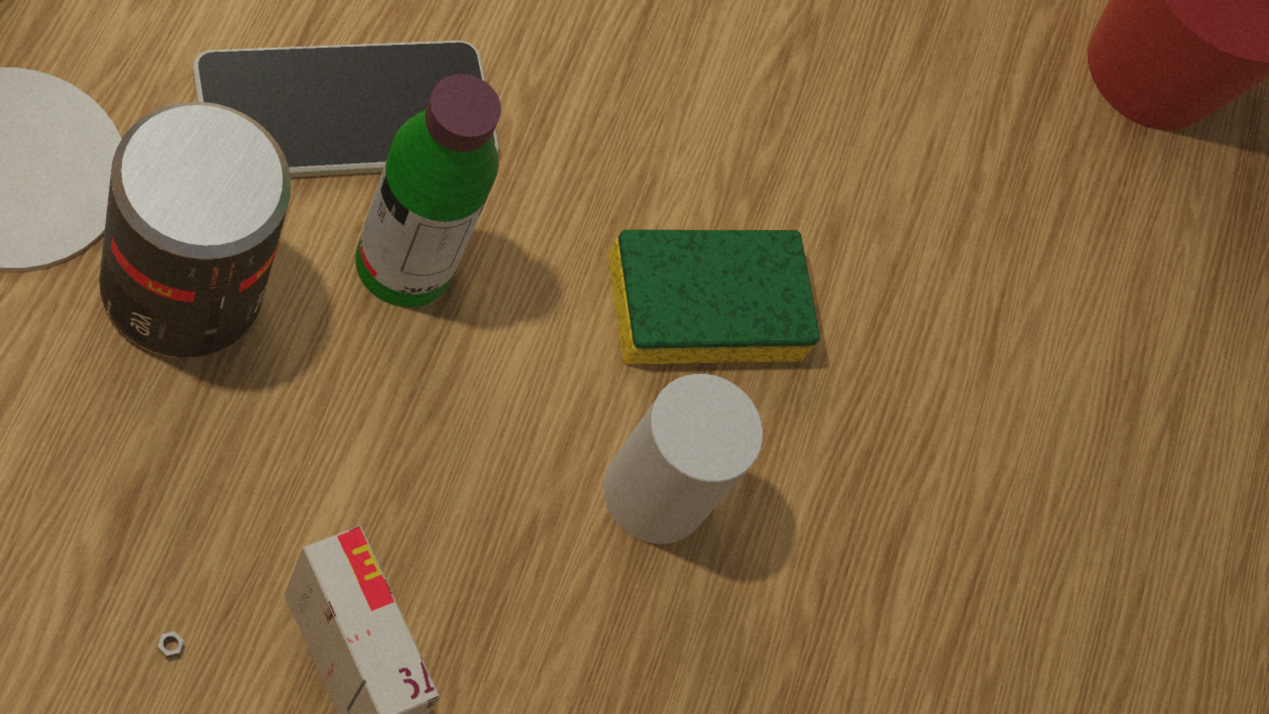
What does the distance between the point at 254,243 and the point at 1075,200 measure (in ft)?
1.546

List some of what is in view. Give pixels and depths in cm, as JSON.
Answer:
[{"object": "can", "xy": [191, 228], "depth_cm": 88.2}, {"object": "nut", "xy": [170, 637], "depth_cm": 91.9}]

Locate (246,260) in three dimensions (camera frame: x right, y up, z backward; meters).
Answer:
(-0.162, 0.040, -0.898)

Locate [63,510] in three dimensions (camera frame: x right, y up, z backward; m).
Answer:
(-0.248, -0.066, -0.933)

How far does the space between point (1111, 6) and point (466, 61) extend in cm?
35.2

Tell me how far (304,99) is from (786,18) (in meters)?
0.269

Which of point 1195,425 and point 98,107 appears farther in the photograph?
point 1195,425

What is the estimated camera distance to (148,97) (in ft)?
3.361

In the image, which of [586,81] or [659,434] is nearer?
[659,434]

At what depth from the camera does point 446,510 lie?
3.215ft

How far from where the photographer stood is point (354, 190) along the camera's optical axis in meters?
1.034

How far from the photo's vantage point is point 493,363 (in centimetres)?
101.6

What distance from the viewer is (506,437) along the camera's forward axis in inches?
39.47

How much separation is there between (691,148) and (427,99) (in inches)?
5.44

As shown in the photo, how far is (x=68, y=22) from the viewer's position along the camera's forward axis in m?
1.029

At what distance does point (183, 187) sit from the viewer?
2.914ft

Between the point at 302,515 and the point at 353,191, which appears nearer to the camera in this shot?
the point at 302,515

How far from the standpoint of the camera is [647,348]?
102.1 cm
